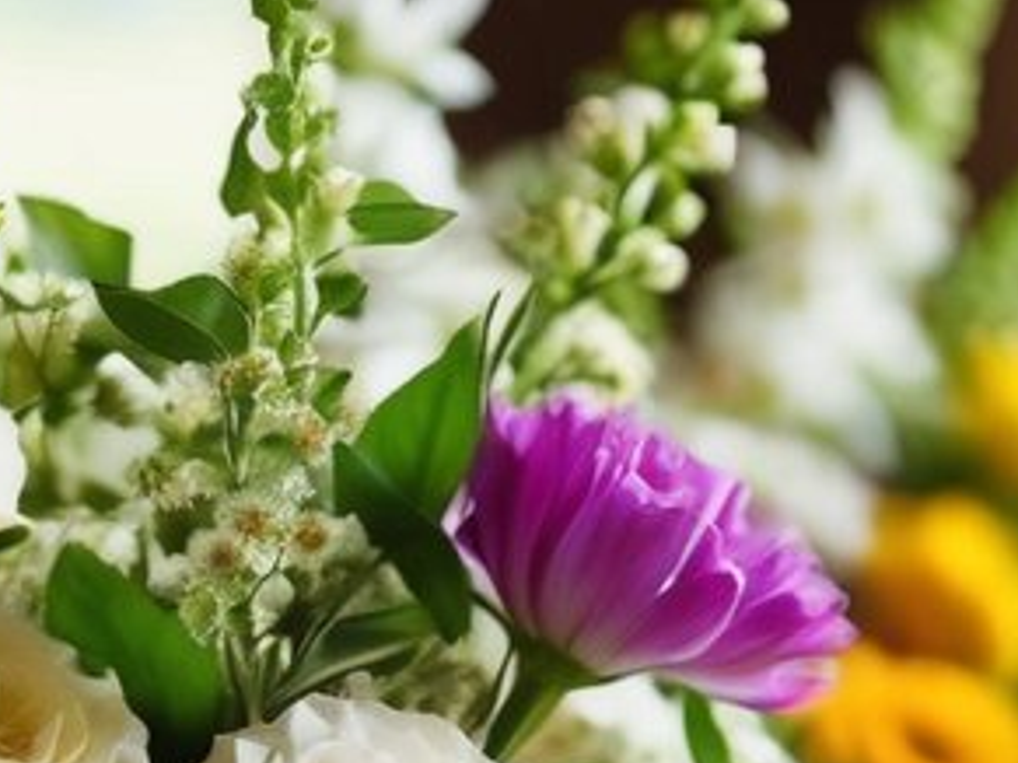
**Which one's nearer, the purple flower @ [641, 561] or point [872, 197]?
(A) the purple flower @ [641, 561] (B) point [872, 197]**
A

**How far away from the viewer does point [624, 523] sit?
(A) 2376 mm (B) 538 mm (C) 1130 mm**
C

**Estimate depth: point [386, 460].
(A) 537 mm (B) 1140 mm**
B

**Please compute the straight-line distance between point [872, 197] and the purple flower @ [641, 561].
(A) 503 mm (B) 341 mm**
A

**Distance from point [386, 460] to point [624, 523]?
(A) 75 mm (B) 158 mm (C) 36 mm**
C

